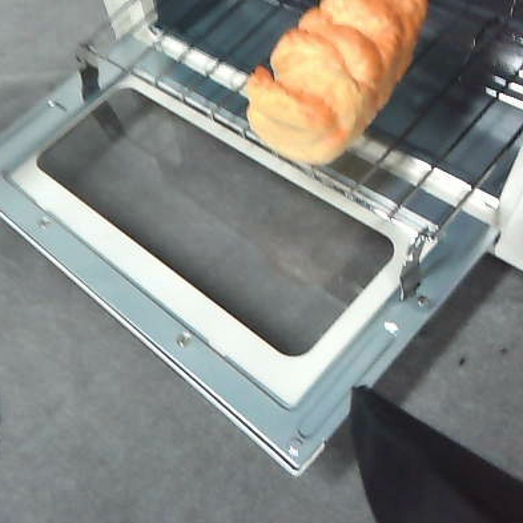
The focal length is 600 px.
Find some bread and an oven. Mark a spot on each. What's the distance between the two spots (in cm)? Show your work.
Bread: pixel (338, 65), depth ≈ 29.8 cm
Oven: pixel (278, 278), depth ≈ 37.2 cm
Gap across the image ≈ 10.8 cm
Depth gap = 37.2 - 29.8 = 7.4 cm
Distance = √(gap across the image² + depth gap²) = √(10.8² + 7.4²) = 13.1 cm
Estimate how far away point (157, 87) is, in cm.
42.2
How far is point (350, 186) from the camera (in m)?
0.34
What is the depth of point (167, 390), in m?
0.35
